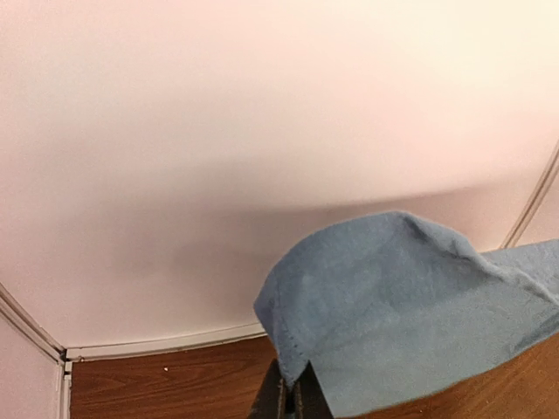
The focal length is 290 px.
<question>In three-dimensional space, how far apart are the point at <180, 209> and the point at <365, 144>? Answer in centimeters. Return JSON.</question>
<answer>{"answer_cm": 24.6}</answer>
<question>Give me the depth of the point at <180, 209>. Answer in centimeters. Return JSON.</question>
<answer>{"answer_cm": 34.1}</answer>
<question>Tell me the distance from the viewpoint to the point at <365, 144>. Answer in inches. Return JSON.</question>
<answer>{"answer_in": 14.2}</answer>
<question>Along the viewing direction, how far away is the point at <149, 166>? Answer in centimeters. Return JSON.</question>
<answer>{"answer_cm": 29.3}</answer>
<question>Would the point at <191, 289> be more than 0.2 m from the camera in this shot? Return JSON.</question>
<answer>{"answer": true}</answer>
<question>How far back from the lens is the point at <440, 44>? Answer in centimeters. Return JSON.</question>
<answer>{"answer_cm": 29.1}</answer>
